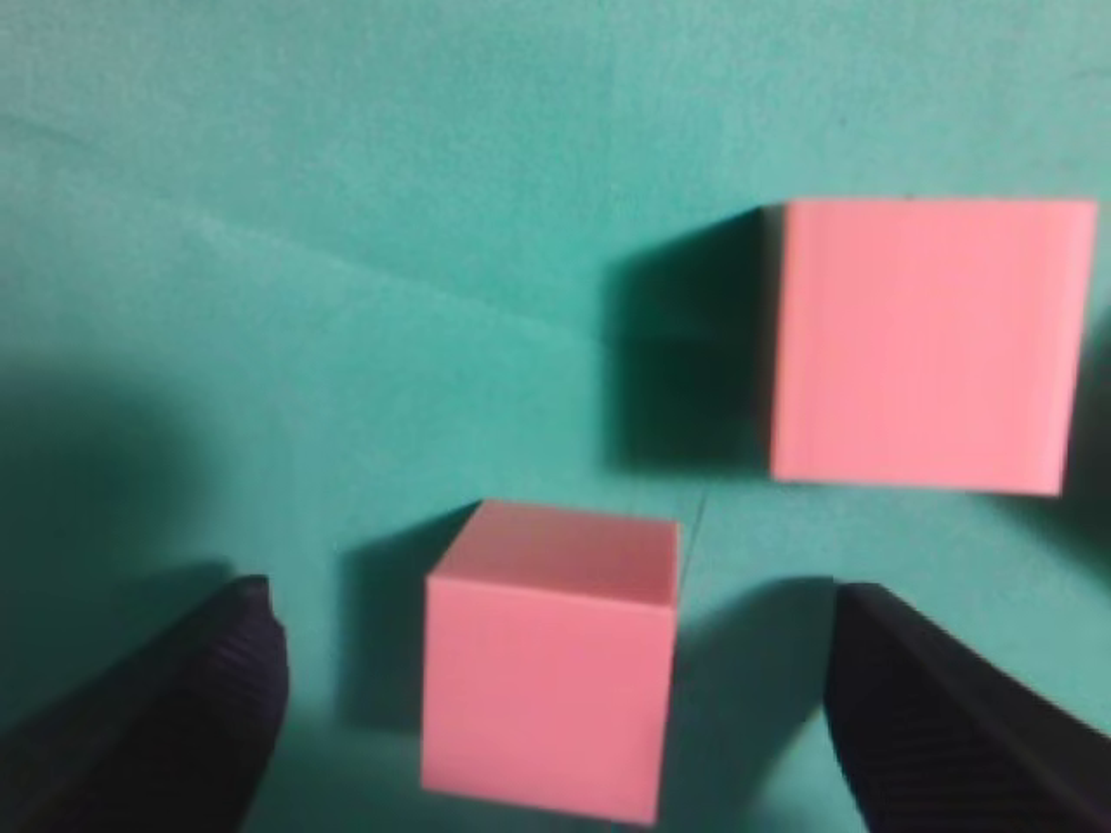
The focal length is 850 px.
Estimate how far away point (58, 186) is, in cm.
13.9
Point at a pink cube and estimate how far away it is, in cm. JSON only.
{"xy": [549, 637], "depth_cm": 10.4}
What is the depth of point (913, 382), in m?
0.091
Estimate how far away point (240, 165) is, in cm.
13.3
